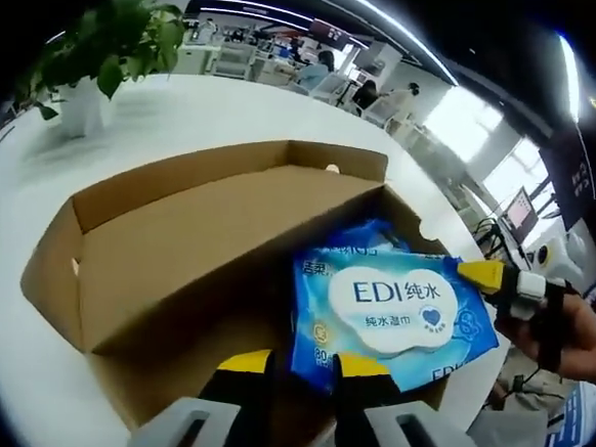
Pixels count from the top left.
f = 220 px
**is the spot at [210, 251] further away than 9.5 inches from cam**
No.

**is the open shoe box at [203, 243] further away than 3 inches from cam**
Yes.

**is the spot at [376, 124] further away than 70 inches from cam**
Yes.

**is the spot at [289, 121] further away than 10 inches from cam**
Yes.

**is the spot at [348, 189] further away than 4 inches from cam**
Yes.

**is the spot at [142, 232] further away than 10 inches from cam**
No.

